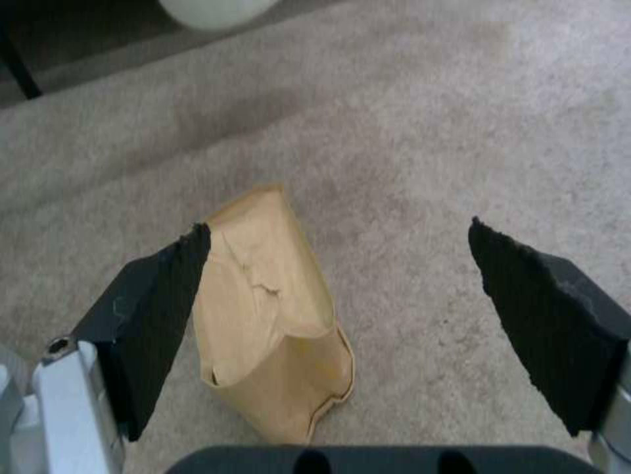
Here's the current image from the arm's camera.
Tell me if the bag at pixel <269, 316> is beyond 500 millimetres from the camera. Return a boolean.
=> false
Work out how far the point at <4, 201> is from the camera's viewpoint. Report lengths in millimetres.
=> Around 454 millimetres.
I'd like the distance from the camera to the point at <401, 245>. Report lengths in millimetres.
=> Approximately 330 millimetres.
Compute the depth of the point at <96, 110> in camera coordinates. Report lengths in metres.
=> 0.591 metres.
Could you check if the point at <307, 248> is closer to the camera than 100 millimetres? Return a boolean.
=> false
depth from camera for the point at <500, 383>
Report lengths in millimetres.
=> I'd say 243 millimetres.
